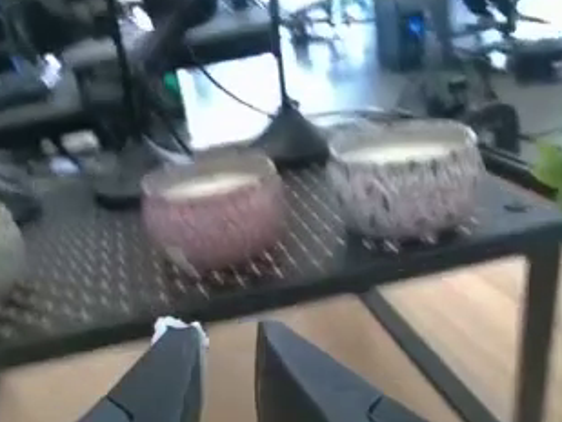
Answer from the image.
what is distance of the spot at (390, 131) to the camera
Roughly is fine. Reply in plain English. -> The distance from the camera to the spot at (390, 131) comes out to 28 cm.
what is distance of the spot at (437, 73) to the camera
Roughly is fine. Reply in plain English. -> The distance from the camera to the spot at (437, 73) comes out to 346 cm.
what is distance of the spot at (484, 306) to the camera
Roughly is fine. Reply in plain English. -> The distance from the camera to the spot at (484, 306) comes out to 45 cm.
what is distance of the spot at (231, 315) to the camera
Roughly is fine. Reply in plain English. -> The distance from the camera to the spot at (231, 315) comes out to 23 cm.
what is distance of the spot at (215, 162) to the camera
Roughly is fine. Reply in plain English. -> The distance from the camera to the spot at (215, 162) comes out to 28 cm.
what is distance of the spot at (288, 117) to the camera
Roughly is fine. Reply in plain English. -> The distance from the camera to the spot at (288, 117) comes out to 38 cm.
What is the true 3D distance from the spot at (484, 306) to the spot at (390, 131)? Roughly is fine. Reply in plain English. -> The distance separating the spot at (484, 306) and the spot at (390, 131) is roughly 22 cm.
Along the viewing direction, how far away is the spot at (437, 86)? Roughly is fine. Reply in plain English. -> The estimated depth of the spot at (437, 86) from the camera is 330 cm.
